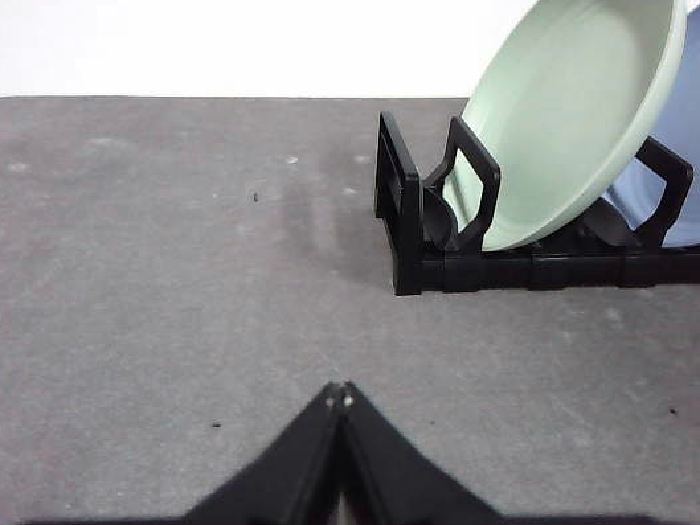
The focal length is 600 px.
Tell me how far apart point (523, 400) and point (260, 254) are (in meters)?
0.20

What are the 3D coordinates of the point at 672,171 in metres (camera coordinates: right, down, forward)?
(0.193, -0.055, 0.367)

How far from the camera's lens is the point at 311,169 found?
529mm

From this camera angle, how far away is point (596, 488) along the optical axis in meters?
0.25

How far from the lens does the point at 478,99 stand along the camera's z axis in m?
0.46

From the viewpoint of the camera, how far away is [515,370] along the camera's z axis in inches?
12.25

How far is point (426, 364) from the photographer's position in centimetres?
31.4

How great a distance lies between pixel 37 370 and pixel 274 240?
175mm

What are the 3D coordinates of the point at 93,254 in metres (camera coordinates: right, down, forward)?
(-0.170, -0.005, 0.397)

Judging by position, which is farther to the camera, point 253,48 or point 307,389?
point 253,48

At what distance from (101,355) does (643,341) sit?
0.29 meters

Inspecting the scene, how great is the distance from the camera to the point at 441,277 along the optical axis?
37.2 centimetres

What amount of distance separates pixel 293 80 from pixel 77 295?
0.43 meters

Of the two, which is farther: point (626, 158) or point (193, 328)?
point (193, 328)

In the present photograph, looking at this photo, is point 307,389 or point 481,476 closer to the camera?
point 481,476

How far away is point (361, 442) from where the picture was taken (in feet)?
0.33

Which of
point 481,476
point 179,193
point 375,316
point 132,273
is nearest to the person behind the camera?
point 481,476

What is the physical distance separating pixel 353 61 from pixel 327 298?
1.400 ft

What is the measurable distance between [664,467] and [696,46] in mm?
319

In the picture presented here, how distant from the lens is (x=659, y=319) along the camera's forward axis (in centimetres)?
35.5

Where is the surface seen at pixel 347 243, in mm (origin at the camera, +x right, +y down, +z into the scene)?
(-2, -13, 420)

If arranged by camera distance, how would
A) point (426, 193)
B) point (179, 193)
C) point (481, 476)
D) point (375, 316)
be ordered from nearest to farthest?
point (481, 476) → point (375, 316) → point (426, 193) → point (179, 193)

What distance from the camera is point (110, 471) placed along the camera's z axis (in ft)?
0.82
